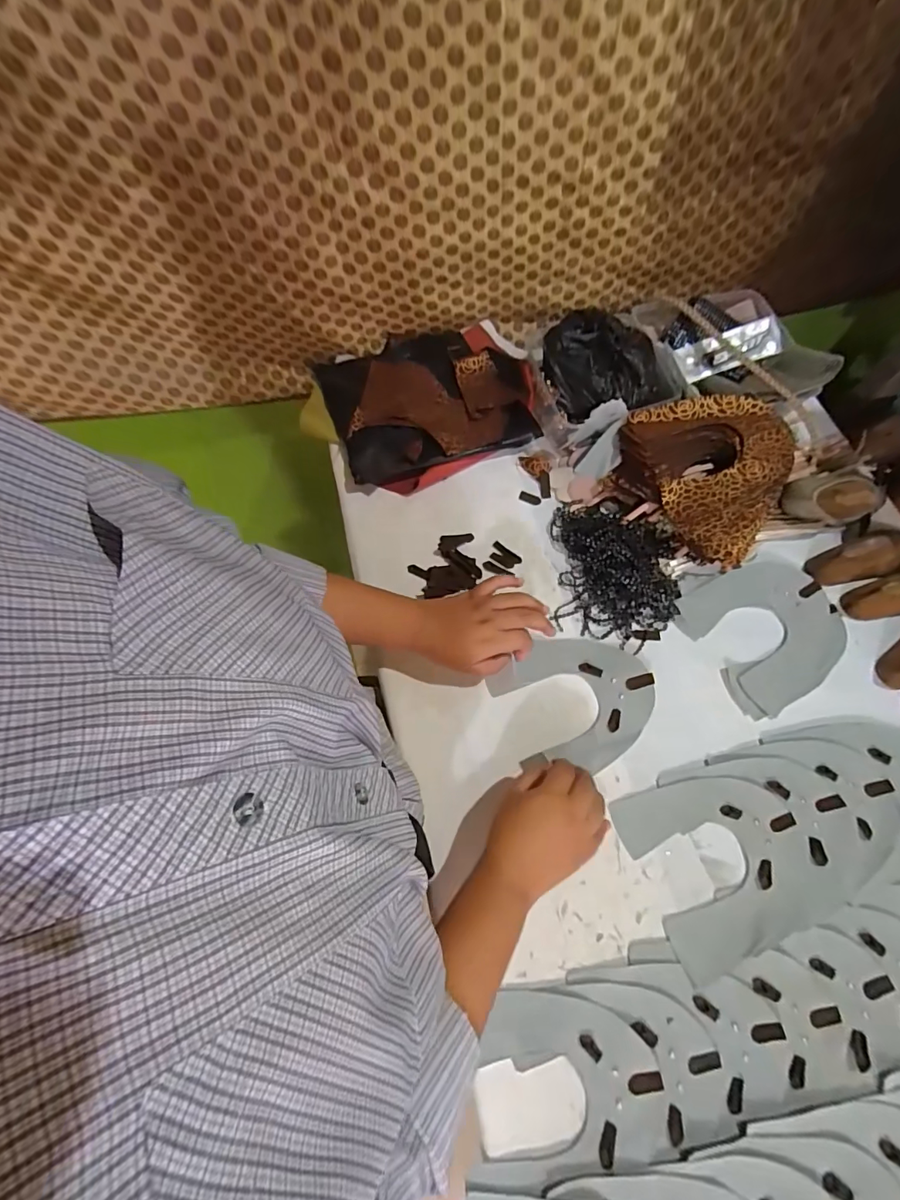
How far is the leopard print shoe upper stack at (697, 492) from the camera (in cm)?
54.9
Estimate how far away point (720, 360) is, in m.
0.618
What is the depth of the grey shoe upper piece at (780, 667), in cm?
53.6
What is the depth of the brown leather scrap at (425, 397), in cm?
61.9
